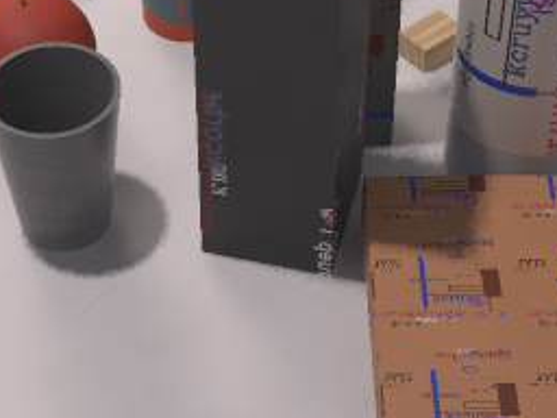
Please identify which of the block at (427, 40) and the box at (281, 53) is nearest the camera. Return JSON.
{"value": "box"}
how far is it the box at (281, 53) to the block at (427, 40)
Report lengths in mm. Return JSON.
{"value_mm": 218}
In this photo, does pixel (44, 72) lie less than 2000 millimetres from the point the shot was taken from? Return JSON.
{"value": true}
the depth at pixel (77, 249) in mm? Return JSON.
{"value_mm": 893}
Estimate how far pixel (477, 312) lies from pixel (510, 125) in the physical scene. Report lengths in mm. Return JSON.
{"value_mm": 103}
Judging from the image, how far is pixel (545, 292) from pixel (77, 249) in mm? Return JSON.
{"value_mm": 236}
